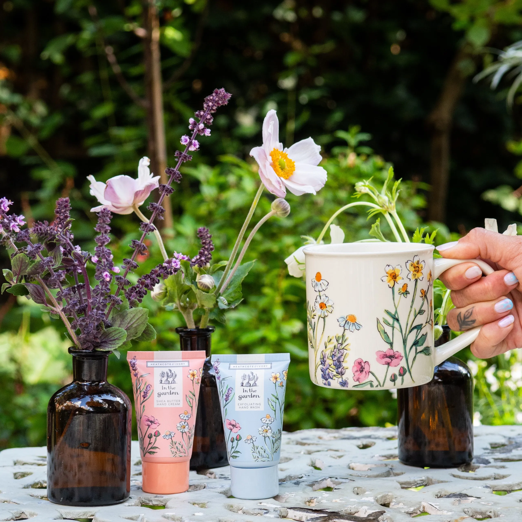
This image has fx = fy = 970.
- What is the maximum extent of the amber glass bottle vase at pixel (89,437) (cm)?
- Approx. 10 centimeters.
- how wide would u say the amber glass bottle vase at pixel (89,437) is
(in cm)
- Approx. 5 centimeters.
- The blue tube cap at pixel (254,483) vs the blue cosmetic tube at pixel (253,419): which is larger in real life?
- The blue cosmetic tube.
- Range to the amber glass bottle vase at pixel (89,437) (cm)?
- Approx. 62 centimeters.
